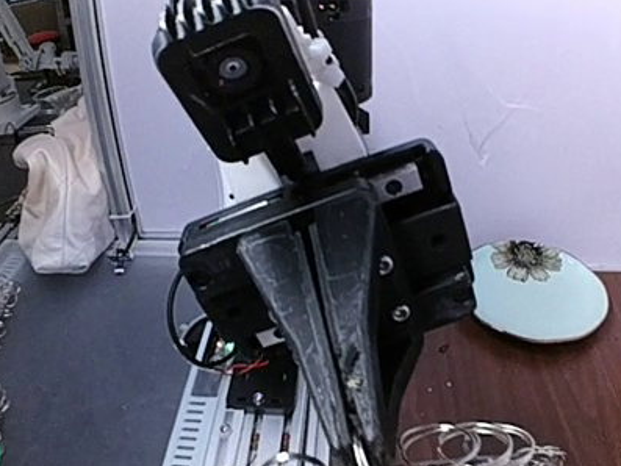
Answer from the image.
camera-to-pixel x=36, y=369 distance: 0.557 m
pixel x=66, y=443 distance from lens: 0.474 m
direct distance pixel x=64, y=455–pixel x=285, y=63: 0.483 m
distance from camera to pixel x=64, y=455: 0.462 m
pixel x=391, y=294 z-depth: 0.171 m
